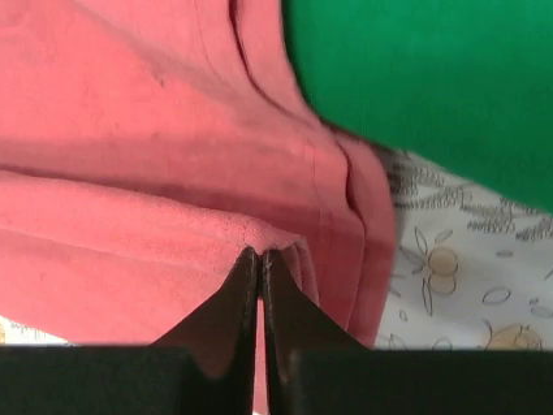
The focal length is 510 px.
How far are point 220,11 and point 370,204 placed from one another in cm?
9.7

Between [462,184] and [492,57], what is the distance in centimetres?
9.5

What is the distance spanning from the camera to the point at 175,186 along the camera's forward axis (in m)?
0.229

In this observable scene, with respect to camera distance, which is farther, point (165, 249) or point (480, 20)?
point (165, 249)

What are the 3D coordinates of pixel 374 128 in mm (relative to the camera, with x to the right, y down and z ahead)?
(23, -19, 122)

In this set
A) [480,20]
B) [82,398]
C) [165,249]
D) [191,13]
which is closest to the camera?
[82,398]

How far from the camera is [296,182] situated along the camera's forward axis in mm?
201

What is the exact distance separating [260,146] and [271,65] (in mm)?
88

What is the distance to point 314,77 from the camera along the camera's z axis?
0.119 metres

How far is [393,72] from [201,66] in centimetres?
5.9

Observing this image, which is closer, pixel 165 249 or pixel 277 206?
pixel 165 249

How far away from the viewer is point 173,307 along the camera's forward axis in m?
0.220

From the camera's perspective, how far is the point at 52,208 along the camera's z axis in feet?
0.696

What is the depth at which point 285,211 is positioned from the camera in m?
0.204

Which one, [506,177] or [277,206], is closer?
[506,177]

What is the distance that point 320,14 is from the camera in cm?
10.9

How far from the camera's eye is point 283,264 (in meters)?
0.128

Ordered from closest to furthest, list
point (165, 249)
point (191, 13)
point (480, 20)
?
point (480, 20)
point (191, 13)
point (165, 249)

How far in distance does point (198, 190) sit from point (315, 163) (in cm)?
5.7

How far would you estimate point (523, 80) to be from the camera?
94mm

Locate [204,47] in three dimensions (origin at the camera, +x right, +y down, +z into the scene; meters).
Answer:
(-0.019, -0.042, 0.133)

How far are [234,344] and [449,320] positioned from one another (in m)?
0.133

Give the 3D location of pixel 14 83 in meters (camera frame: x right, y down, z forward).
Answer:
(-0.140, -0.066, 0.267)
